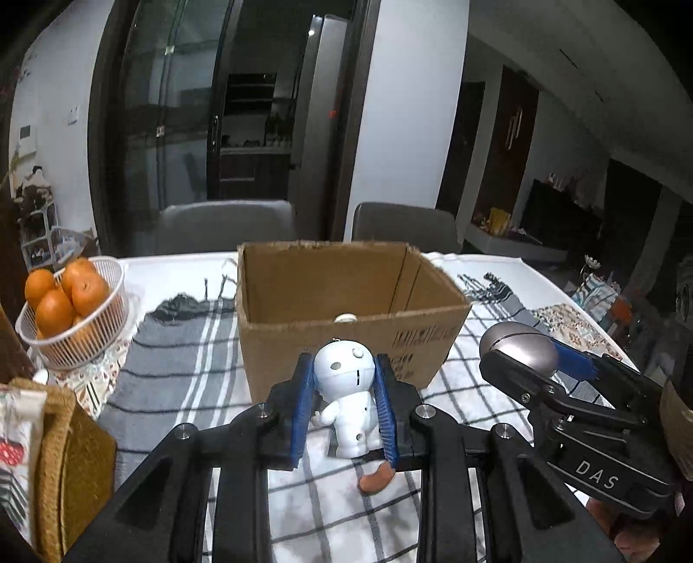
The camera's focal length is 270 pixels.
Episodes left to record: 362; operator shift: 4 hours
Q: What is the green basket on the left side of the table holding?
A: The basket is white, not green, and it holds orange fruit.
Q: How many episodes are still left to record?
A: There are 362 episodes left to record.
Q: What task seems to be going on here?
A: The gripper seems to be moving a white figurine into or out of the cardboard box.
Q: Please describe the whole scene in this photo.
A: A black gripper with blue pads is holding a white figurine in front of an open cardboard box on a table covered with checked cloth. A basket of orange fruit sits on the left, and a second gripper arm reaches in from the right. Behind the table are grey chairs and glass doors leading to a darker room.
Q: Work out how far the surface at column 451, row 198 is from the camera's viewpoint.
A: approximately 2892 millimeters
